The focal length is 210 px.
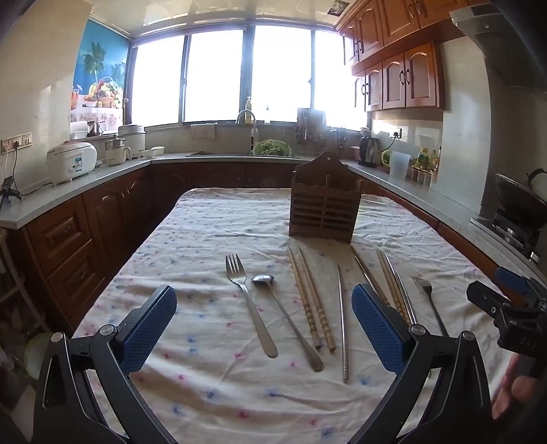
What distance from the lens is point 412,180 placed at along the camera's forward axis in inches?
43.24

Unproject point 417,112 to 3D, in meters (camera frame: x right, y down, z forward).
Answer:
(0.940, -0.708, 1.001)

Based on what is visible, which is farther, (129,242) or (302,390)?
(129,242)

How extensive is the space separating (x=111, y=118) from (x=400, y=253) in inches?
94.94

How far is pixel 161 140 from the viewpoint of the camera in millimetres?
1738

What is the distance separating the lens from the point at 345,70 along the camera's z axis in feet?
5.11

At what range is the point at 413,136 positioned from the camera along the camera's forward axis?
50.49 inches

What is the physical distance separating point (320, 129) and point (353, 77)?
2.475ft

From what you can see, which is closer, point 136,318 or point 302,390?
point 136,318

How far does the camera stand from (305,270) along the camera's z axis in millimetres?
337

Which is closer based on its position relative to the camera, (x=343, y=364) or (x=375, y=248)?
(x=343, y=364)

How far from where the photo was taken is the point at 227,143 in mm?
1786

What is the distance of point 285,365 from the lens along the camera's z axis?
7.13 inches

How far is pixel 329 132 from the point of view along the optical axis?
1.65 metres

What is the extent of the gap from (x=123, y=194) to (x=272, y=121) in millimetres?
1427

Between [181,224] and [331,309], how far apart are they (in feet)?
1.25

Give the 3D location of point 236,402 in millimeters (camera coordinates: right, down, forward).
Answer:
(-31, 162, 137)

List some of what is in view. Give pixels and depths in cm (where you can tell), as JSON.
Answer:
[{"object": "fork", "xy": [247, 305], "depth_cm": 26.0}, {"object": "spoon", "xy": [287, 318], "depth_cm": 24.4}, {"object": "kettle", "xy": [369, 150], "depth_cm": 140.0}, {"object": "rice cooker", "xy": [72, 160]}, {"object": "slatted wooden utensil holder", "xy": [323, 202], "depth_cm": 41.9}, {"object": "single metal chopstick", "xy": [342, 322], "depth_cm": 23.9}]
